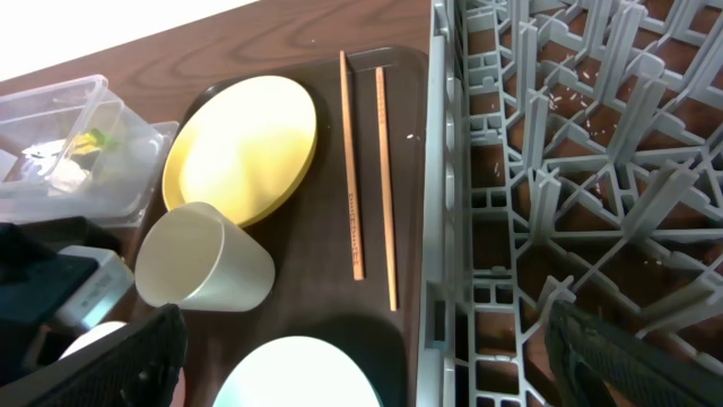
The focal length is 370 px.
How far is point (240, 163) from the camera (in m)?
0.39
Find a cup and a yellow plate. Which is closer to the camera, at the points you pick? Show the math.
Cup: at (192, 276), depth ≈ 27.1 cm
Yellow plate: at (242, 152), depth ≈ 39.5 cm
Compare the depths: 27.1 < 39.5
Closer: cup
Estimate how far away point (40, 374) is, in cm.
6.1
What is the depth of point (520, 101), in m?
0.28
